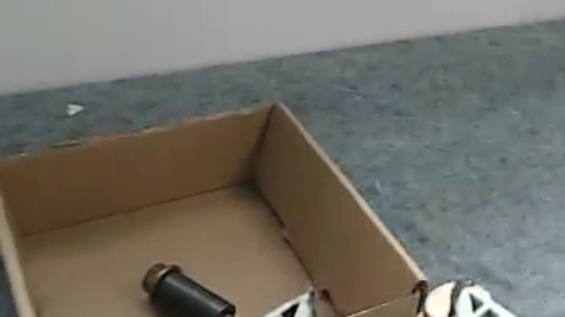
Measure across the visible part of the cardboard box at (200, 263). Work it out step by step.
True size ≈ 15.1 cm
Opposite edges: (18, 313), (375, 216)
Size in pixels = √((375 - 18)² + (313 - 216)²) = 370 px
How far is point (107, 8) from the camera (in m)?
0.460
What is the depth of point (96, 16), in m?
0.460
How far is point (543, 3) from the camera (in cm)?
61.3
